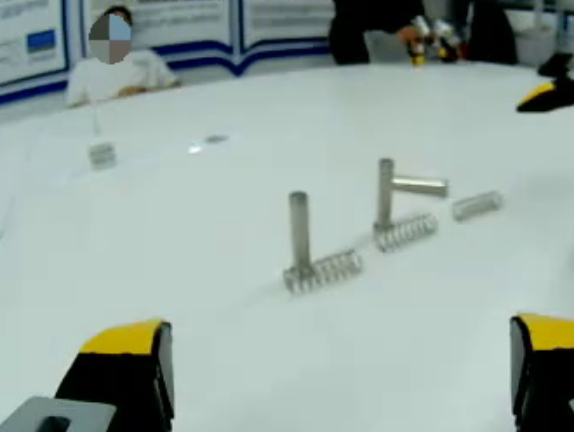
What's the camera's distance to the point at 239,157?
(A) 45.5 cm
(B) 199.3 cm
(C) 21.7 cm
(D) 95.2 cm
(A)
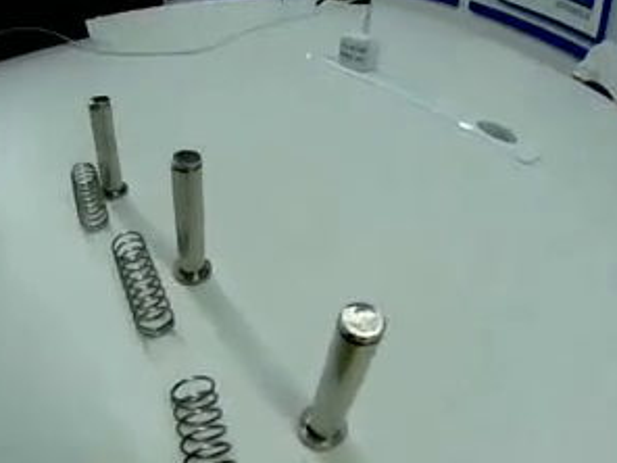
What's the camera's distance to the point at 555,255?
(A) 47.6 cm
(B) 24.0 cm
(B)
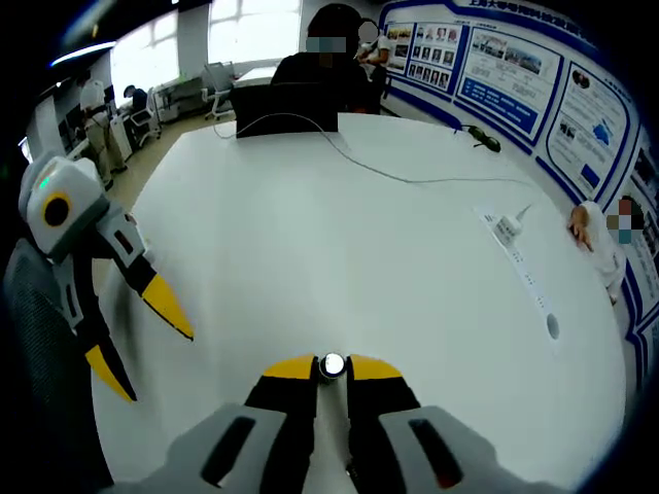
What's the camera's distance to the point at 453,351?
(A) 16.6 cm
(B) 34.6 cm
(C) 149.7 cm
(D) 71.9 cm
(A)
